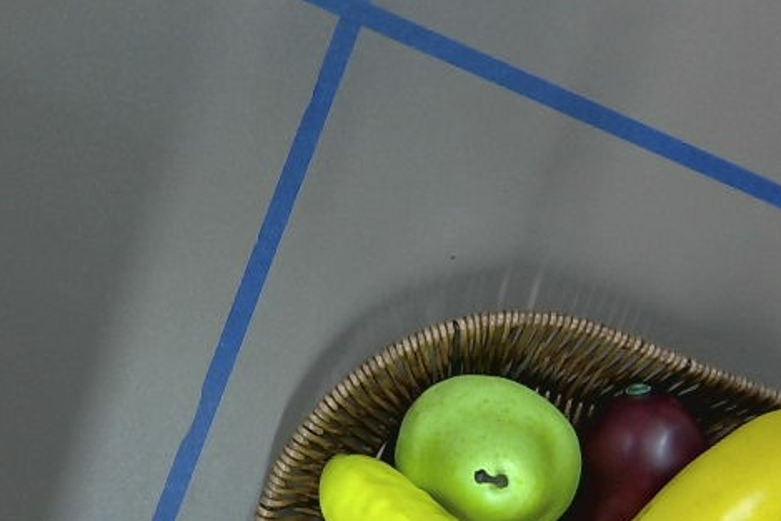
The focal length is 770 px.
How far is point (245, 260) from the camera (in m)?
0.353
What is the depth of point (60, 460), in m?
0.355
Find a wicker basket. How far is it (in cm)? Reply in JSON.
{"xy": [575, 360], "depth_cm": 32.5}
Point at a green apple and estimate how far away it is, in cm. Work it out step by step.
Pixel: (482, 443)
Endpoints: (423, 392), (563, 511)
Apparent size = sqrt((563 - 423)**2 + (511 - 392)**2) = 184 px
Physical size ~ 7.2 cm
Distance from the camera = focal length * physical size / apparent size = 770 * 7.2 / 184 = 30.1 cm
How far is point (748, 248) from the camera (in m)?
0.377
